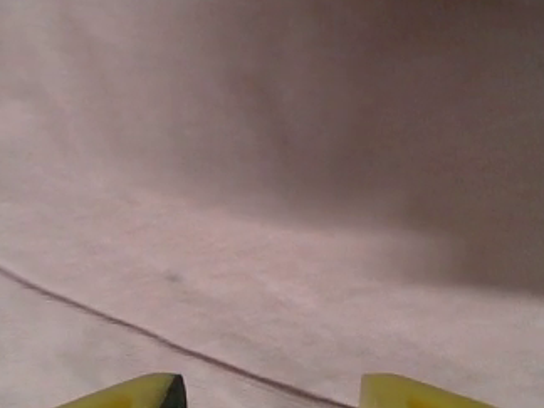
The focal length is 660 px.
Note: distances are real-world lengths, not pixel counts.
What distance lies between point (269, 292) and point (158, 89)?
4.6cm

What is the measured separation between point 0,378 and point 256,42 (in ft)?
0.360

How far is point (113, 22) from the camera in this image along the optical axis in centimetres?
12.3

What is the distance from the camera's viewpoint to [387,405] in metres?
0.081

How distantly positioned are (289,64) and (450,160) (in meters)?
0.032

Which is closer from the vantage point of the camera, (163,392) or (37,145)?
(163,392)

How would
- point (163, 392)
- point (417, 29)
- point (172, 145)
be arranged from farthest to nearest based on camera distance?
point (172, 145) → point (417, 29) → point (163, 392)

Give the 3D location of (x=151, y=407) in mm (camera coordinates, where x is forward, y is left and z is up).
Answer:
(81, 14, -24)

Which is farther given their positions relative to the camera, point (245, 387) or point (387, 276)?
point (245, 387)

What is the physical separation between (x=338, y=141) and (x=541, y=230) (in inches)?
1.48

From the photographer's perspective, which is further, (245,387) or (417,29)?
(245,387)

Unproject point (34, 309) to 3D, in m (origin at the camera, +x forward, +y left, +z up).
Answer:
(0.156, 0.055, -0.025)

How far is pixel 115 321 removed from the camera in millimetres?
149

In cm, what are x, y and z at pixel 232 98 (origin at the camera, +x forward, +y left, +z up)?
(12.1, 0.7, 2.0)

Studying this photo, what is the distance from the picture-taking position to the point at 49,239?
14.7 centimetres

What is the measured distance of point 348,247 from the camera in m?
0.125

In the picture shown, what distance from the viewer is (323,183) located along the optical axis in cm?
12.1

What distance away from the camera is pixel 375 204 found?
0.120 m

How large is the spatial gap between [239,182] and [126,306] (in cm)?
4.2

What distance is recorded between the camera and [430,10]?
0.342 feet

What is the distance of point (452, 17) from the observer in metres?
0.104

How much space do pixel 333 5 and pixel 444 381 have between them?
0.074 m

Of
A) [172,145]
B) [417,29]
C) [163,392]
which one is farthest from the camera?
[172,145]
